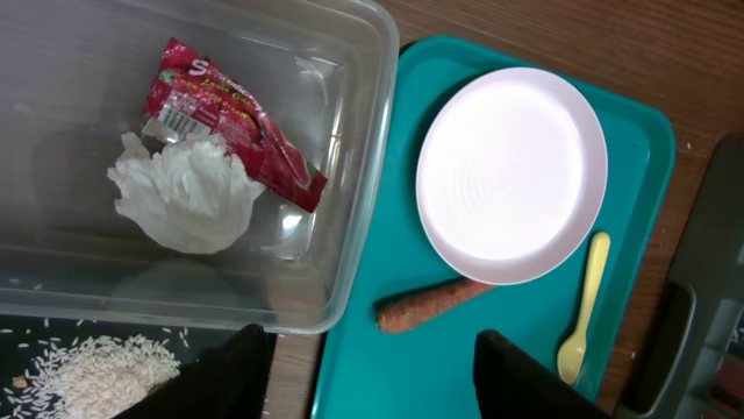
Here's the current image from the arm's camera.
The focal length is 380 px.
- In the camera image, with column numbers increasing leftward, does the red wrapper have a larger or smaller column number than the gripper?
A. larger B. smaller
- A.
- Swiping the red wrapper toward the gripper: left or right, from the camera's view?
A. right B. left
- A.
